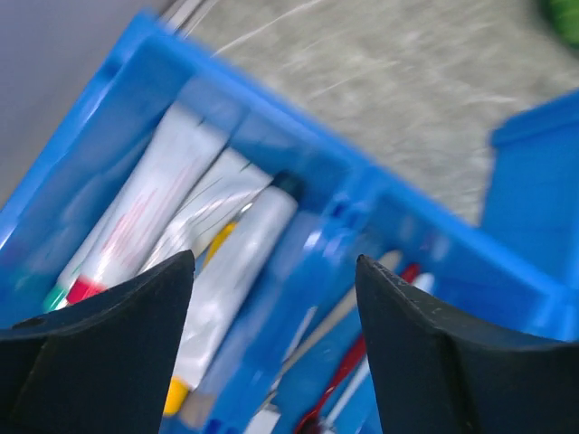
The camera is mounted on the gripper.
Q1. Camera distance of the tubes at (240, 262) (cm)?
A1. 26.1 centimeters

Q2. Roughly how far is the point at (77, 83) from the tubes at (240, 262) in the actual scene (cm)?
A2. 19.2 centimeters

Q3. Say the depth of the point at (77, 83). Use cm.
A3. 27.7 centimeters

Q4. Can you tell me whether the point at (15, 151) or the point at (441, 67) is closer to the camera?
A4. the point at (15, 151)

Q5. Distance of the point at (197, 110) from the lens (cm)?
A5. 25.8 centimeters

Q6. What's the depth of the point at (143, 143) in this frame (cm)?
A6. 26.3 centimeters

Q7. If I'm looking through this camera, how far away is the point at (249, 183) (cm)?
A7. 28.0 centimeters

